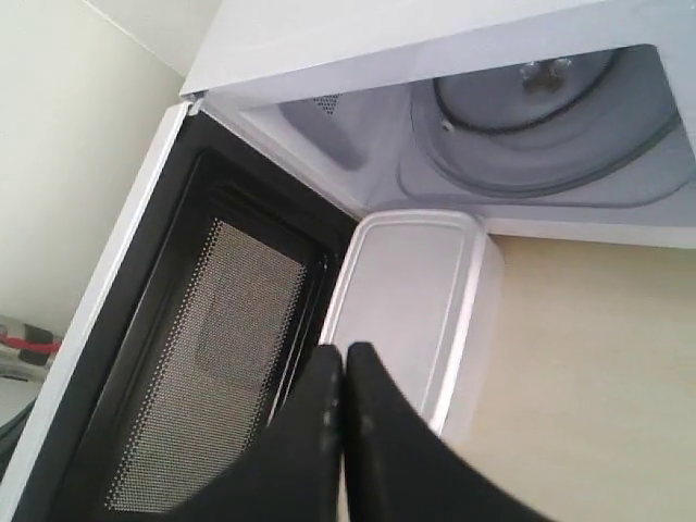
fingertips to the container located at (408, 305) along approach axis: 11.5 inches
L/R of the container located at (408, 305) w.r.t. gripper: Right
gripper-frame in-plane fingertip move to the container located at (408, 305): 2.2 inches to the right / 5.3 inches down
